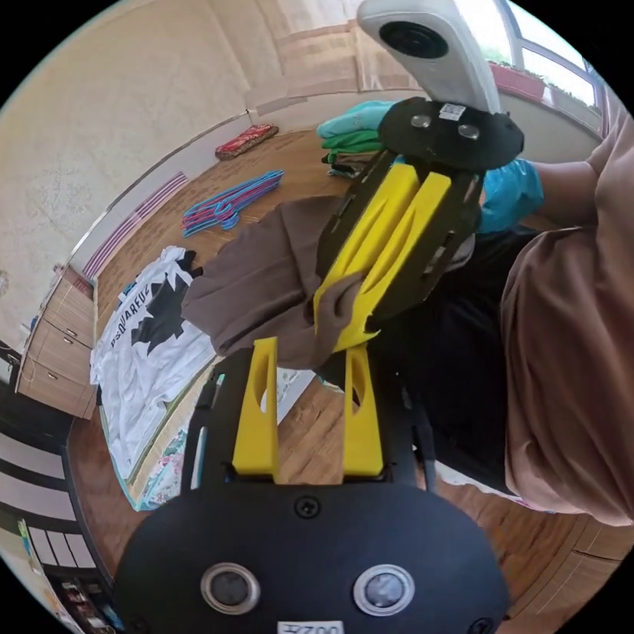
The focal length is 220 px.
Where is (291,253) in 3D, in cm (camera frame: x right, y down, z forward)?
(-5.7, -14.5, 48.1)

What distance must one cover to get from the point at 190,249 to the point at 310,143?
3.450ft

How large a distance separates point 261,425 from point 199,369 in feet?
1.376

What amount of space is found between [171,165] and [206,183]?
2.089ft

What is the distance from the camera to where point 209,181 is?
137.7 centimetres

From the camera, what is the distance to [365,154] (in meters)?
0.530

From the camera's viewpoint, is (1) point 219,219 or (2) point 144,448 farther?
(1) point 219,219

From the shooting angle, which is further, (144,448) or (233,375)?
(144,448)

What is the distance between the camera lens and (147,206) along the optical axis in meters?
1.467

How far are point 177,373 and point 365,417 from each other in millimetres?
470

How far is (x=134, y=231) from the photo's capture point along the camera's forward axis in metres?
1.451

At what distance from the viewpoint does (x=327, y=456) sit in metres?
0.728

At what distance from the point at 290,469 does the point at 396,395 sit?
88.0 cm

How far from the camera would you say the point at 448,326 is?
24.3cm

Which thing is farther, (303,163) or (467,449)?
(303,163)

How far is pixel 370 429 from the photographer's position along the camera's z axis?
0.224 feet

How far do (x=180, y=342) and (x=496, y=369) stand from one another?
1.983 feet

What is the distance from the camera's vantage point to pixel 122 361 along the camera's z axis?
0.522 metres

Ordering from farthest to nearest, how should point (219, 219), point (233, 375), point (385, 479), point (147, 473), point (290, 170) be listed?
point (290, 170) > point (219, 219) > point (147, 473) > point (233, 375) > point (385, 479)

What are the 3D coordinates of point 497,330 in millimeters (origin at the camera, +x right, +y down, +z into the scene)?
(218, 11, 207)

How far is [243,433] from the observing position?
0.218 feet

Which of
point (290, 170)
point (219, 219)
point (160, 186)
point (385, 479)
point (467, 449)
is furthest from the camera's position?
point (160, 186)

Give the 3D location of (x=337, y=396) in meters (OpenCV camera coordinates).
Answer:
(0.086, 0.326, 0.852)
